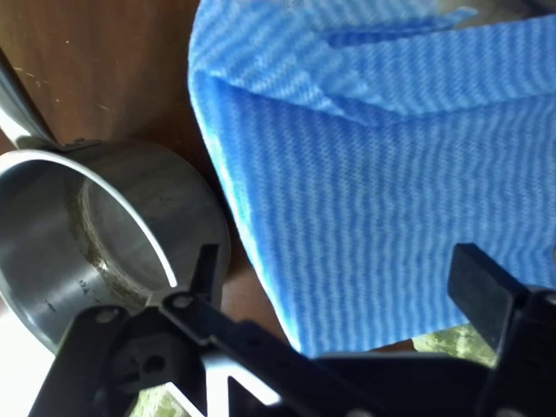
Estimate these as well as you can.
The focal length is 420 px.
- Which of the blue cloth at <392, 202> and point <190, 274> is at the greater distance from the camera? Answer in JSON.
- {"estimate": "point <190, 274>"}
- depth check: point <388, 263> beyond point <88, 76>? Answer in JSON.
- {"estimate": false}
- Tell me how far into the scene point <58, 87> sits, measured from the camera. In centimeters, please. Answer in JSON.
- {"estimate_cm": 30.3}
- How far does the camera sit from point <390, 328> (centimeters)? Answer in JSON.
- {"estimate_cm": 20.3}
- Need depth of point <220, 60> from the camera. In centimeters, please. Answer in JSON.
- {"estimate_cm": 15.4}
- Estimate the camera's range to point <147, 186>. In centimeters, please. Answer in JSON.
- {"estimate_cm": 22.6}
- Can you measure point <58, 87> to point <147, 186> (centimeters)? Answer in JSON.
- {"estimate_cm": 14.1}
